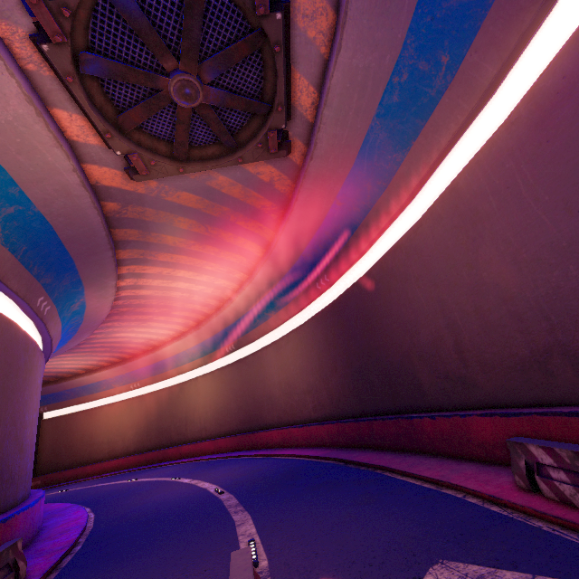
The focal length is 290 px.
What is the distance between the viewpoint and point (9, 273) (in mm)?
9977

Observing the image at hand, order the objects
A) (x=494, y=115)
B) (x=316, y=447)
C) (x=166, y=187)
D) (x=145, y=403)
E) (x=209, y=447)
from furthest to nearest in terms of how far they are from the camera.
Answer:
1. (x=145, y=403)
2. (x=209, y=447)
3. (x=316, y=447)
4. (x=166, y=187)
5. (x=494, y=115)

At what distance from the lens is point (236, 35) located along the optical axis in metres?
7.42

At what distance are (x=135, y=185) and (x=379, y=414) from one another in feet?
47.8

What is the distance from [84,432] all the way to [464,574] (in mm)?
44233

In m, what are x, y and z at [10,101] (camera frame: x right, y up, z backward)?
(-6.87, 4.62, -7.12)

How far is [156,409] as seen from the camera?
33.6m

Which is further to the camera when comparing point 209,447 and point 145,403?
point 145,403

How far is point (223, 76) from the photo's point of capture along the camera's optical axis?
817 cm

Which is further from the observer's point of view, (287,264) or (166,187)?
(287,264)

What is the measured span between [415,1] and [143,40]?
6394mm

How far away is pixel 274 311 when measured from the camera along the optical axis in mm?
21969

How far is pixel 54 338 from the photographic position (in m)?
15.9

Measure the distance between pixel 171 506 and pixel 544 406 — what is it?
527 inches

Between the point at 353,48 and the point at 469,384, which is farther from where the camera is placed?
the point at 469,384

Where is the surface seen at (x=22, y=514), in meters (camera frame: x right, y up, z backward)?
(-9.06, -7.62, -9.81)

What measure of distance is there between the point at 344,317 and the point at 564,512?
11407 millimetres

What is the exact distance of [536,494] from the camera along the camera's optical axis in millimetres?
5605

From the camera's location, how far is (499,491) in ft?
19.9

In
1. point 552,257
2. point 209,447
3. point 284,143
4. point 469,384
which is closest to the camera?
point 552,257

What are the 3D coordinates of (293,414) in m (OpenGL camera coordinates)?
(0.29, -9.00, -20.80)

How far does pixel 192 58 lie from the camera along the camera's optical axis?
23.9 ft

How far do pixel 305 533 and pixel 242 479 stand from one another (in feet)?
27.6
